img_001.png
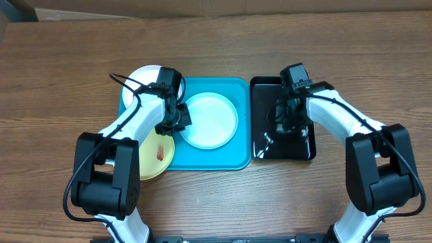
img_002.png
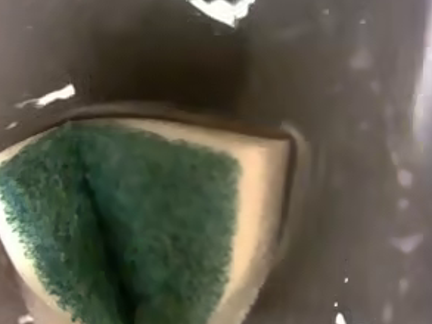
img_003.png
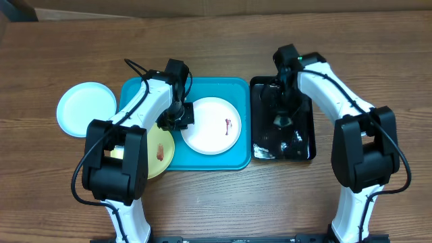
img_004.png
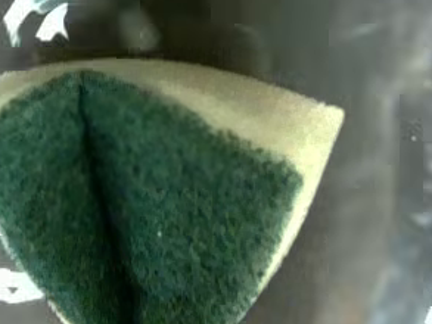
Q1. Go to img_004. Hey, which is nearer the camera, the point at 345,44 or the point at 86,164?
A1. The point at 86,164

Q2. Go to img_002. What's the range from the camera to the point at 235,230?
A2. 9.0cm

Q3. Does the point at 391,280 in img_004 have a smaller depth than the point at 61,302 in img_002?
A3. No

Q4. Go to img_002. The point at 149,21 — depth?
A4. 9.0cm

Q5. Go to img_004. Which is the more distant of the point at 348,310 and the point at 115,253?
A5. The point at 348,310

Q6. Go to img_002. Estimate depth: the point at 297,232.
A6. 10.2cm

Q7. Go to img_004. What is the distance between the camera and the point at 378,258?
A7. 12.6cm

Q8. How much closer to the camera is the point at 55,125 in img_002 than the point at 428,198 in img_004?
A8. 2.8cm

